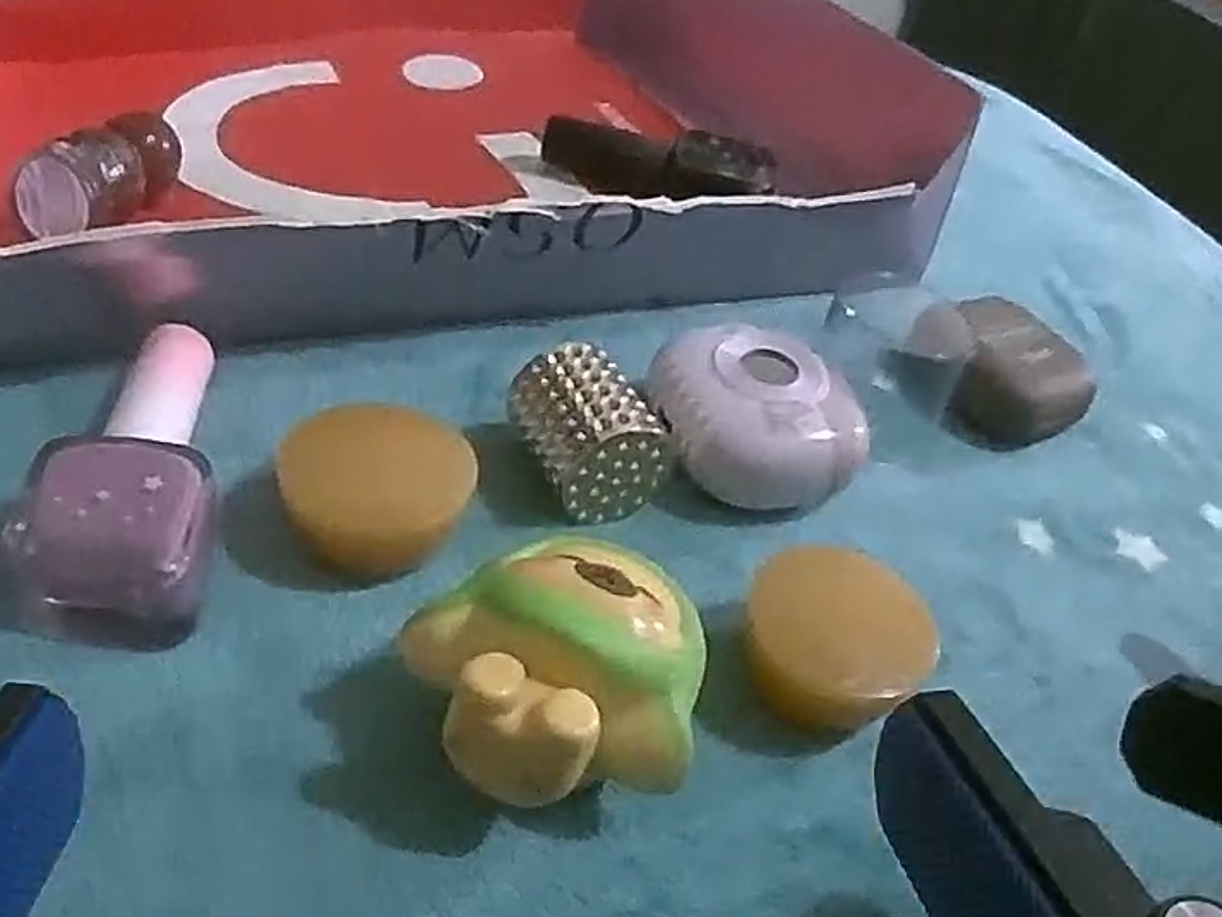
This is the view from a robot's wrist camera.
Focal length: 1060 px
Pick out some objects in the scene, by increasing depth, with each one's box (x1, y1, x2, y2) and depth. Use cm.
yellow green toy figurine: [398, 535, 706, 807]; 14.8 cm
purple nail polish bottle: [5, 324, 216, 646]; 17.2 cm
round tan cap: [746, 545, 939, 735]; 17.8 cm
round tan cap: [273, 403, 478, 579]; 19.4 cm
gold studded cylinder: [507, 341, 674, 524]; 20.7 cm
black bottle: [542, 115, 776, 199]; 33.7 cm

